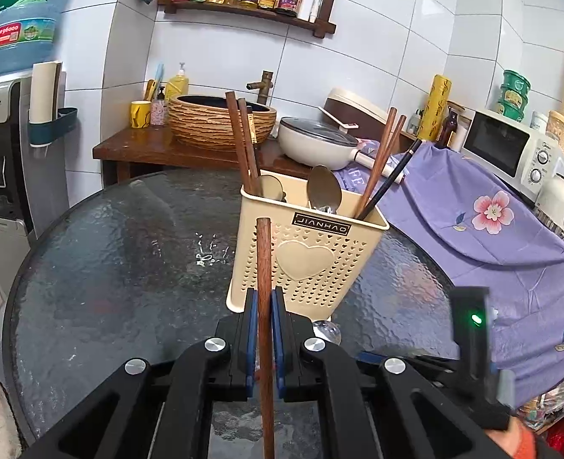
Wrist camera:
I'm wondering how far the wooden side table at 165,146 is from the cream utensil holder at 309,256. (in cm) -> Best guess: 69.3 cm.
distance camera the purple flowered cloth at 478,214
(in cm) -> The camera is 70.9 cm from the purple flowered cloth at 478,214.
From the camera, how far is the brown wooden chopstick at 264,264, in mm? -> Estimated at 131 mm.
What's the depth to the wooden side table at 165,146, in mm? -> About 739 mm from the camera.
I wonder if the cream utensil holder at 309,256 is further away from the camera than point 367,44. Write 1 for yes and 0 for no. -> 0
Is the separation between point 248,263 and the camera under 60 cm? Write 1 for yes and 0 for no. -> 1
